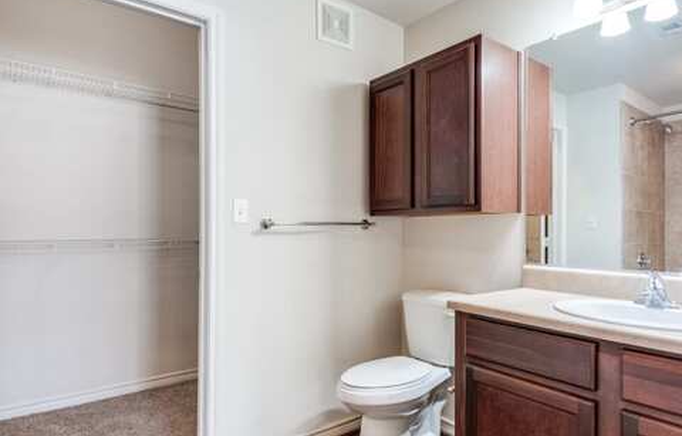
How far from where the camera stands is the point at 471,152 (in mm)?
1858

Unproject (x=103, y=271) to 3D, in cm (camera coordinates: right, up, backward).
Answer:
(-152, -35, -302)

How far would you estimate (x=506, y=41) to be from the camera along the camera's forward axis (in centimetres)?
210

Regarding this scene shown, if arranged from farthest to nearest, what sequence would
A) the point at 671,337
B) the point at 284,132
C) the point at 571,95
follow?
1. the point at 284,132
2. the point at 571,95
3. the point at 671,337

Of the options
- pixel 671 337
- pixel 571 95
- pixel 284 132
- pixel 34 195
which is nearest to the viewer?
pixel 671 337

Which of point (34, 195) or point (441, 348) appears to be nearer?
point (441, 348)

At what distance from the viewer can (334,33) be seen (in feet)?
7.93

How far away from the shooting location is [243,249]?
2.08 meters

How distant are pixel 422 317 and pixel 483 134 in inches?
36.7

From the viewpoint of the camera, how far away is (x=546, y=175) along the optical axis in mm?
1959

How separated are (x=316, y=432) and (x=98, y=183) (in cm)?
208

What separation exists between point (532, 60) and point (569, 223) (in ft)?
2.55

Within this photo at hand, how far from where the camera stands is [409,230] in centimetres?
264

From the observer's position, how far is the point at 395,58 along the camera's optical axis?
8.78ft

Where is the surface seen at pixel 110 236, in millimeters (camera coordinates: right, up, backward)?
(-1486, -125, -3043)

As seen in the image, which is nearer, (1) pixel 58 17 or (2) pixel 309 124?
(2) pixel 309 124

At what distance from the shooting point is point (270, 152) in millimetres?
2182

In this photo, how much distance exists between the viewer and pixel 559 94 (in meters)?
1.94

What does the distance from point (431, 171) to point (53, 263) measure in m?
2.37

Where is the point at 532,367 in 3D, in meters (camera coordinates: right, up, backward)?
(0.62, -0.48, -1.35)

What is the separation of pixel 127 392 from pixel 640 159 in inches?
129

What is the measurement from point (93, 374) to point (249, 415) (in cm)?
145
